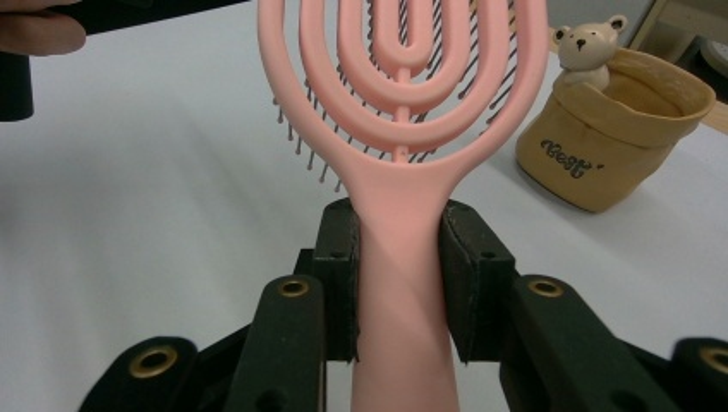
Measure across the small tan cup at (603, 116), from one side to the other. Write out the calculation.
True size ≈ 7.1 cm
Opposite edges: (568, 84), (658, 167)
Size in the image = sqrt((658 - 568)^2 + (167 - 84)^2) = 122 px
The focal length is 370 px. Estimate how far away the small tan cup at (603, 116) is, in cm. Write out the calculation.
Depth = focal length * true size / size in the image = 370 * 7.1 / 122 = 21.5 cm
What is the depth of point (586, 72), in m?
0.204
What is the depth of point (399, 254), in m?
0.086
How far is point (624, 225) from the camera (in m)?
0.241
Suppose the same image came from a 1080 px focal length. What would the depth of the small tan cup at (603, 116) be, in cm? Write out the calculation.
Depth = focal length * true size / size in the image = 1080 * 7.1 / 122 = 62.9 cm
